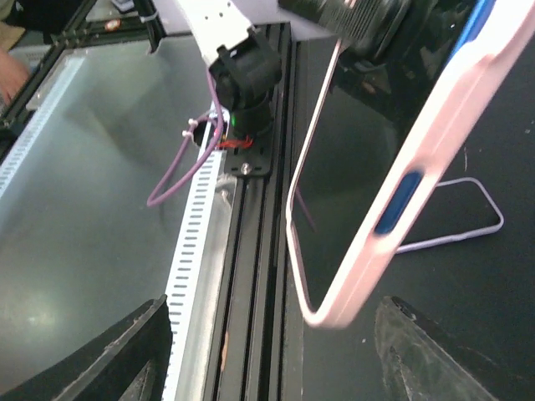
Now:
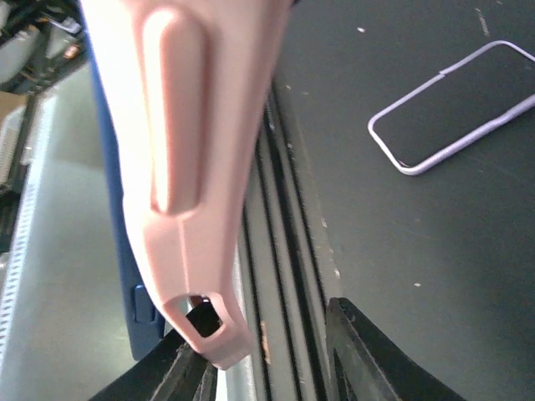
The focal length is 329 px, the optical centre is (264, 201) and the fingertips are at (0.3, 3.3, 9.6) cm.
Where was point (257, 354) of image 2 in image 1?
[215, 358]
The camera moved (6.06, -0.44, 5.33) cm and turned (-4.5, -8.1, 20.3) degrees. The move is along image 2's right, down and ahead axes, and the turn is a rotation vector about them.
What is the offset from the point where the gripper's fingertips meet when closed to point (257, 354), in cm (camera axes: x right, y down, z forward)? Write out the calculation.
Match in image 1: (215, 358)
Lens distortion: small
With the camera's turn undone = (215, 358) rotated by (4.5, 8.1, -20.3) degrees = (313, 327)
Shift in x = 313 - 257 = 56 px
Pixels from centre = 313 - 264 = 49 px
Depth = (focal length * move right - pixels from centre * move ahead) / shift = (329 * 6.06 - 49 * 5.33) / 56 = (1993.74 - 261.17) / 56 = 1732.57 / 56 = 30.9 cm
Right of the camera = (x - centre x) * depth / focal length = (257 - 264) * 30.9 / 329 = -0.7 cm
Down from the camera = (y - centre y) * depth / focal length = (354 - 201) * 30.9 / 329 = 14.4 cm
From the fingertips = (right, down, depth) - fingertips = (-0.7, 14.4, 30.9) - (0.3, 3.3, 9.6) = (-1.0, 11.1, 21.3) cm
Between the fingers? no
